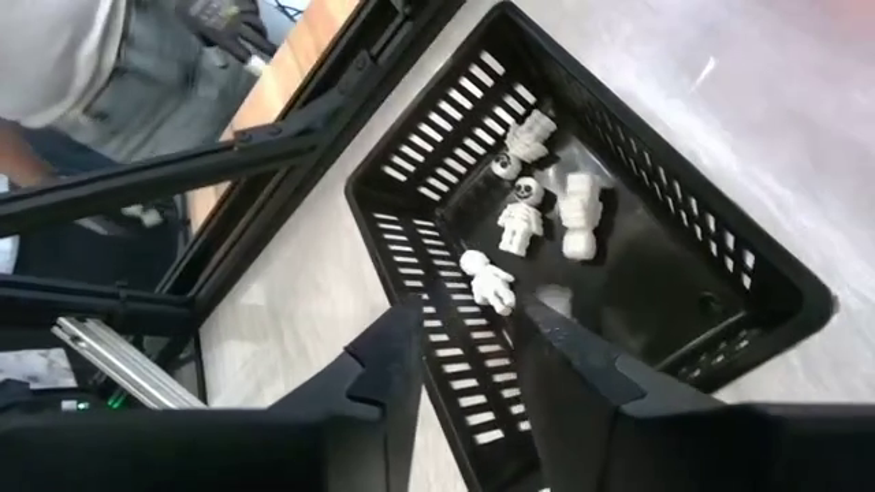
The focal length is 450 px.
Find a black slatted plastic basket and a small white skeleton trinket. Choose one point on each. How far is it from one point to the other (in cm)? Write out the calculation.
Black slatted plastic basket: at (766, 295), depth ≈ 12.1 cm
Small white skeleton trinket: at (488, 279), depth ≈ 20.3 cm
Gap across the image ≈ 6.6 cm
Depth gap = 20.3 - 12.1 = 8.2 cm
Distance = sqrt(gap across the image^2 + depth gap^2) = sqrt(6.6^2 + 8.2^2) = 10.5 cm
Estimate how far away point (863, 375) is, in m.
0.128
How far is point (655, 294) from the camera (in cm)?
16.4
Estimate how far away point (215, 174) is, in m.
0.295
